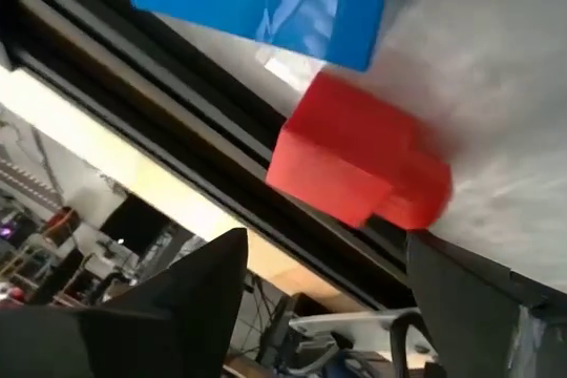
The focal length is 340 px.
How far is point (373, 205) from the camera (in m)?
0.11
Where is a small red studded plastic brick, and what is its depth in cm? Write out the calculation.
Location: (357, 158)
Edges: (285, 122), (447, 202)
Span in pixels = sqrt((447 - 285)**2 + (202 - 122)**2) = 181 px
True span ~ 5.6 cm
Depth = focal length * true span / span in pixels = 340 * 5.6 / 181 = 10.5 cm
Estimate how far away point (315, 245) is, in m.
0.18
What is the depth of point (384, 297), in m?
0.19
